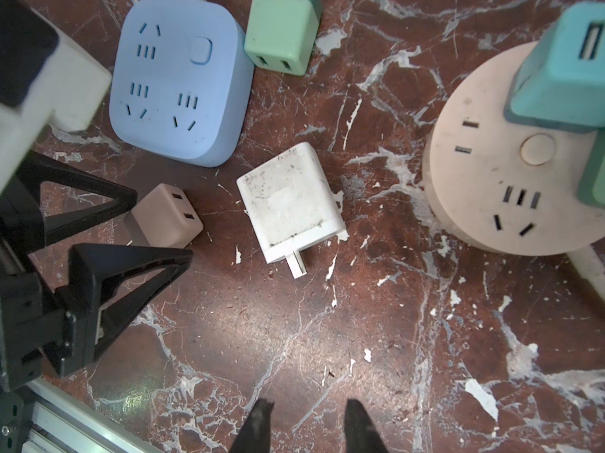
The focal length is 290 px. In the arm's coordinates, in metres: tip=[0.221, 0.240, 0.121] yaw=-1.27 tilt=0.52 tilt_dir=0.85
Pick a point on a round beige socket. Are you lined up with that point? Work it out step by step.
Round beige socket: at (492, 178)
Where the gripper would land: (347, 320)
Gap right in the image ~ 0.080 m
Gap up in the image ~ 0.084 m
Image right, in the arm's axes = (cos(yaw), sin(yaw)) = (cos(-1.27), sin(-1.27)) = (0.296, -0.955)
Image up, in the arm's axes = (-sin(yaw), cos(yaw)) = (0.955, 0.296)
Move = gap right * image right + gap up * image up = 0.080 * (0.296, -0.955) + 0.084 * (0.955, 0.296) = (0.104, -0.052) m
Target = tip + move = (0.221, 0.240) + (0.104, -0.052) = (0.325, 0.188) m
Length of the move = sqrt(0.104**2 + (-0.052)**2) = 0.116 m
Lined up (within 0.02 m)? 0.116 >= 0.02, so no
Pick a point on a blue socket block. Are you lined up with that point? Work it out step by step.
Blue socket block: at (180, 78)
Where the gripper would land: (347, 320)
Gap right in the image ~ -0.108 m
Gap up in the image ~ 0.159 m
Image right, in the arm's axes = (cos(yaw), sin(yaw)) = (cos(-1.27), sin(-1.27)) = (0.296, -0.955)
Image up, in the arm's axes = (-sin(yaw), cos(yaw)) = (0.955, 0.296)
Move = gap right * image right + gap up * image up = -0.108 * (0.296, -0.955) + 0.159 * (0.955, 0.296) = (0.120, 0.150) m
Target = tip + move = (0.221, 0.240) + (0.120, 0.150) = (0.341, 0.390) m
Length of the move = sqrt(0.120**2 + 0.150**2) = 0.192 m
Lined up (within 0.02 m)? 0.192 >= 0.02, so no
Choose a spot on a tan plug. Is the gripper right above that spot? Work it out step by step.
Tan plug: at (166, 214)
Where the gripper would land: (347, 320)
Gap right in the image ~ -0.131 m
Gap up in the image ~ 0.073 m
Image right, in the arm's axes = (cos(yaw), sin(yaw)) = (cos(-1.27), sin(-1.27)) = (0.296, -0.955)
Image up, in the arm's axes = (-sin(yaw), cos(yaw)) = (0.955, 0.296)
Move = gap right * image right + gap up * image up = -0.131 * (0.296, -0.955) + 0.073 * (0.955, 0.296) = (0.031, 0.147) m
Target = tip + move = (0.221, 0.240) + (0.031, 0.147) = (0.252, 0.387) m
Length of the move = sqrt(0.031**2 + 0.147**2) = 0.150 m
Lined up (within 0.02 m)? 0.150 >= 0.02, so no
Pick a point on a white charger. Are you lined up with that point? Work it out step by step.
White charger: at (290, 205)
Where the gripper would land: (347, 320)
Gap right in the image ~ -0.030 m
Gap up in the image ~ 0.075 m
Image right, in the arm's axes = (cos(yaw), sin(yaw)) = (cos(-1.27), sin(-1.27)) = (0.296, -0.955)
Image up, in the arm's axes = (-sin(yaw), cos(yaw)) = (0.955, 0.296)
Move = gap right * image right + gap up * image up = -0.030 * (0.296, -0.955) + 0.075 * (0.955, 0.296) = (0.063, 0.051) m
Target = tip + move = (0.221, 0.240) + (0.063, 0.051) = (0.284, 0.291) m
Length of the move = sqrt(0.063**2 + 0.051**2) = 0.081 m
Lined up (within 0.02 m)? 0.081 >= 0.02, so no
